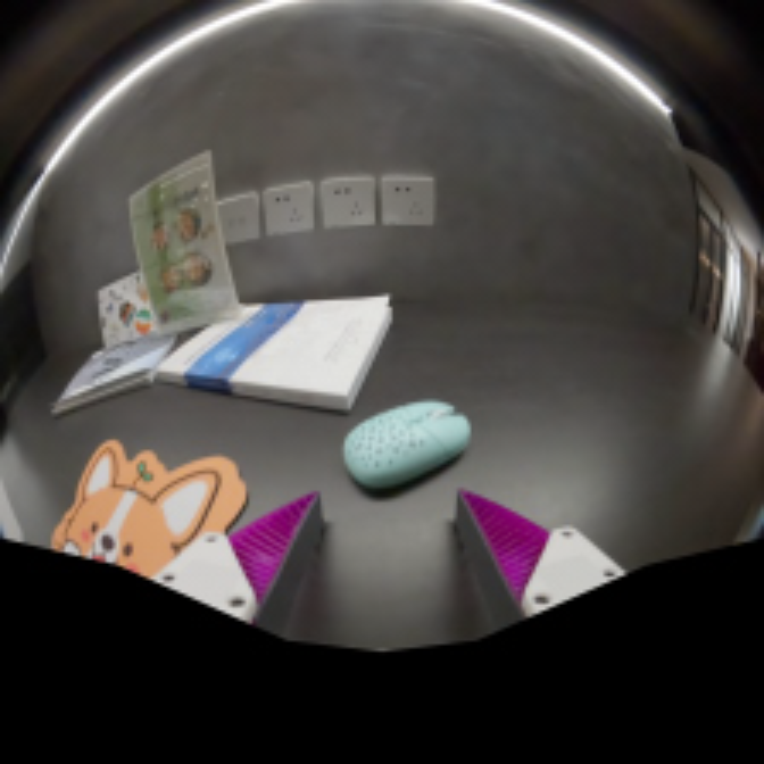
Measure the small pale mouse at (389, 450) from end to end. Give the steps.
Real size ≈ 9.8 cm
Opposite edges: (350, 470), (460, 415)
Size in pixels = √((460 − 350)² + (470 − 415)²) = 123 px
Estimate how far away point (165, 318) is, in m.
0.463
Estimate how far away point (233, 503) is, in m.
0.198
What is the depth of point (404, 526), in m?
0.190
